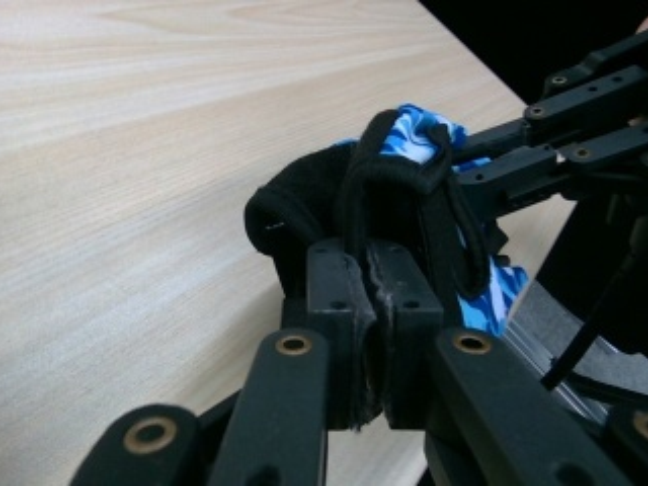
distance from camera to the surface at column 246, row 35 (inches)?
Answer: 10.9 inches
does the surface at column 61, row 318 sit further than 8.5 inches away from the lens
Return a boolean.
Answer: False
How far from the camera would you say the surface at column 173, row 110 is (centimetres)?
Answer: 21.0 centimetres
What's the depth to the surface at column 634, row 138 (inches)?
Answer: 6.0 inches
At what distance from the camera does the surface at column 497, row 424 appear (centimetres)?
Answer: 5.1 centimetres
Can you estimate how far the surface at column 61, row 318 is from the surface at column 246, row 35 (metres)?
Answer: 0.213 metres
